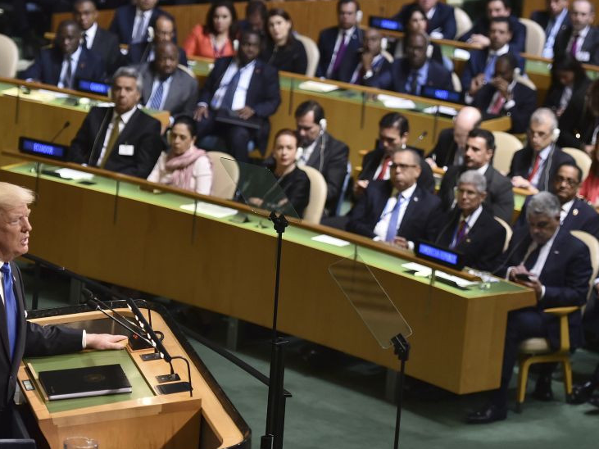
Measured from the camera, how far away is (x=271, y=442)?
26.2ft

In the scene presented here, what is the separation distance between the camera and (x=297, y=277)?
13694 millimetres

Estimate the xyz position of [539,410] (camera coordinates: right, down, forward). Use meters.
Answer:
(1.14, 0.89, 13.31)

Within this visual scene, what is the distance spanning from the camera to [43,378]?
7451 millimetres

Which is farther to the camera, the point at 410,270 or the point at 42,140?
the point at 42,140

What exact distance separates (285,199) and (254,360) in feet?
15.5

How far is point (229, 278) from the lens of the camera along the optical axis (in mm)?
14153

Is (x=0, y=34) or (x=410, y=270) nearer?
(x=410, y=270)

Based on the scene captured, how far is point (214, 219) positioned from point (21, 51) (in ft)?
34.6

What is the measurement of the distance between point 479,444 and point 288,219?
5.85ft

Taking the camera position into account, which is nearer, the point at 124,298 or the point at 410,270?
the point at 124,298

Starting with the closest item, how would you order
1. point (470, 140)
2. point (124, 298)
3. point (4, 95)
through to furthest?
1. point (124, 298)
2. point (470, 140)
3. point (4, 95)

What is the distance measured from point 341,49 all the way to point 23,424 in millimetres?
15383

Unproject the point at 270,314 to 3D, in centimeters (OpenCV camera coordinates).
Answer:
(-14, 45, 1397)

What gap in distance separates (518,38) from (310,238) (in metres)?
10.2

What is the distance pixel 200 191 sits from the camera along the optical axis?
50.5 feet

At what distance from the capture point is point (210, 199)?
14.4m

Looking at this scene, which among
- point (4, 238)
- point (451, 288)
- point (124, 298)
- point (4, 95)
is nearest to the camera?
point (4, 238)

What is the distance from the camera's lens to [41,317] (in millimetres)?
8440

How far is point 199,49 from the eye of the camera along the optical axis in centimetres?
2185

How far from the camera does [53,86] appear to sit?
18653 millimetres

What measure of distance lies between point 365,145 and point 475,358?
6847mm

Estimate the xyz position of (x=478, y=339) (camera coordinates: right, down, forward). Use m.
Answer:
(0.81, 0.52, 12.61)
